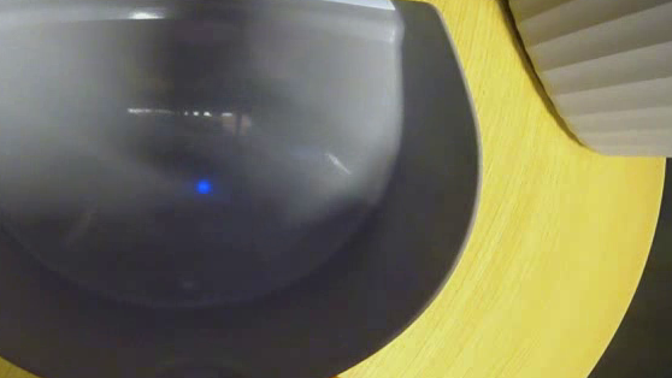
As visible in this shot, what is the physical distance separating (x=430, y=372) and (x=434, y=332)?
2.9 centimetres

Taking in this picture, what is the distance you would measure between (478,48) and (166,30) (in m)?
0.158

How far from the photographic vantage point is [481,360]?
7.86 inches

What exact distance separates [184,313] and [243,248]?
3.4 centimetres

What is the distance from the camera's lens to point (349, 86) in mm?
146

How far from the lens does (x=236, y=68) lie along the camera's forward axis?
0.416ft

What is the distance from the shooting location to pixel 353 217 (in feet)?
0.491

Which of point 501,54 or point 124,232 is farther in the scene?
point 501,54

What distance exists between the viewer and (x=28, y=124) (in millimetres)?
98

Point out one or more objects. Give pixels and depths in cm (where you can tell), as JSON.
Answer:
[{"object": "dustpan", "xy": [182, 153], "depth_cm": 12.2}, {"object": "desktop", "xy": [507, 309], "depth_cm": 20.4}, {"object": "ribbed white garbage bin", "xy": [640, 57]}]

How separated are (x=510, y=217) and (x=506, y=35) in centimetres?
11.6

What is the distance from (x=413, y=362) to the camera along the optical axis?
0.177 m

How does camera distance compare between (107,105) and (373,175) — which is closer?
(107,105)

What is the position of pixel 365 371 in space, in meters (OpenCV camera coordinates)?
(0.021, 0.096, 0.166)

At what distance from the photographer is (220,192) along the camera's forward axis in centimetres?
12.8

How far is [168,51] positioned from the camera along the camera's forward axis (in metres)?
0.116

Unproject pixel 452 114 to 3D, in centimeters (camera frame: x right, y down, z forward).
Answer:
(4.6, -3.0, 14.2)
